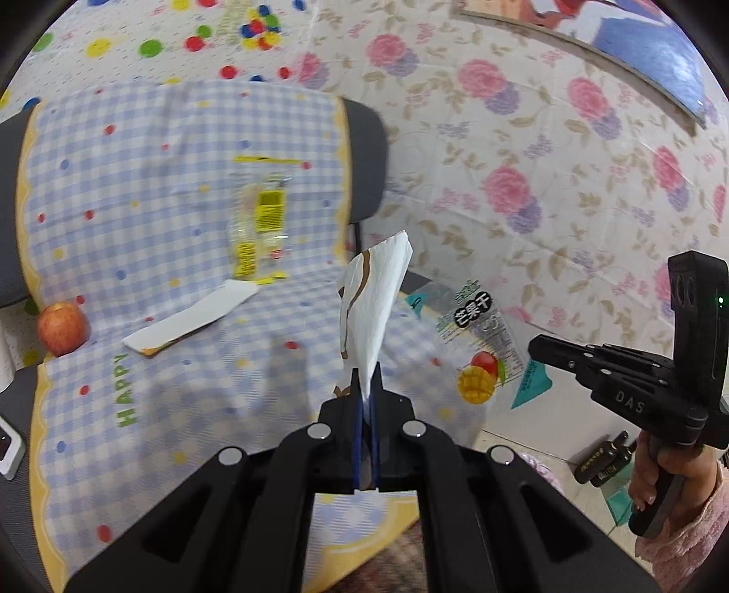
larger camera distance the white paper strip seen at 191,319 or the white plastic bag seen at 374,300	The white paper strip
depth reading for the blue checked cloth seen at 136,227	27.0 centimeters
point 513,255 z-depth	57.5 centimeters
